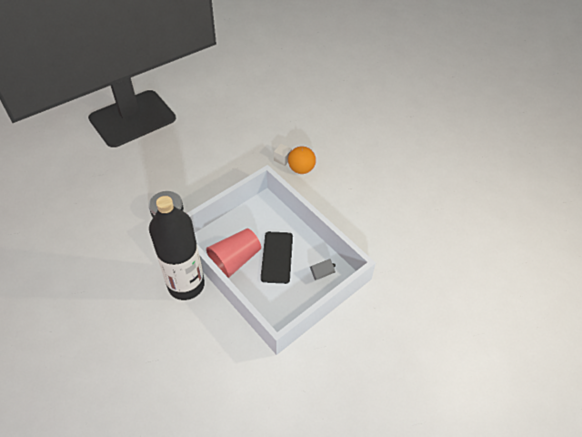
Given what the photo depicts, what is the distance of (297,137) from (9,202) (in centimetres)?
79.9

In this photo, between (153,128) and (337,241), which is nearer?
(337,241)

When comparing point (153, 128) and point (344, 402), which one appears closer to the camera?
point (344, 402)

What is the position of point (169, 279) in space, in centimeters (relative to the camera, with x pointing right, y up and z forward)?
(-26.8, -13.3, 120.5)

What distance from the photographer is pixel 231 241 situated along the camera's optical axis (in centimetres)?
127.2

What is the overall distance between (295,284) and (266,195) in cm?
28.6

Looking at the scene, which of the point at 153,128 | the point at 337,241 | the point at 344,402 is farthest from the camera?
the point at 153,128

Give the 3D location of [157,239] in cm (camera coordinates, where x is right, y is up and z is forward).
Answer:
(-26.6, -4.3, 108.9)

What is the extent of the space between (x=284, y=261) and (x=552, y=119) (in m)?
1.00

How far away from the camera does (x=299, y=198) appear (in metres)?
1.37

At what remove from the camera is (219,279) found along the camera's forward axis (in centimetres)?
123.7

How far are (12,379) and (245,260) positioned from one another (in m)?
0.55

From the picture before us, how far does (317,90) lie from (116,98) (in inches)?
24.13

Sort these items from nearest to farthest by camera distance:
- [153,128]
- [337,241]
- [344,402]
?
[344,402], [337,241], [153,128]

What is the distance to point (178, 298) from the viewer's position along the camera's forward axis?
126.7cm

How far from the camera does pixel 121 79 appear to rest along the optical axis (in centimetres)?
151.9

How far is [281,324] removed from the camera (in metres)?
1.24

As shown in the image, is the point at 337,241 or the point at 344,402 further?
the point at 337,241

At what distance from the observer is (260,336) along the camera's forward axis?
3.991 ft

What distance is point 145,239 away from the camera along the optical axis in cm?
137.5

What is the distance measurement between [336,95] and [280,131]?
244 millimetres

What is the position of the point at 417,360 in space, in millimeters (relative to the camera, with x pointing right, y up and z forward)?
(281, -313, 1193)

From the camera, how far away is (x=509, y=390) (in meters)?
1.15
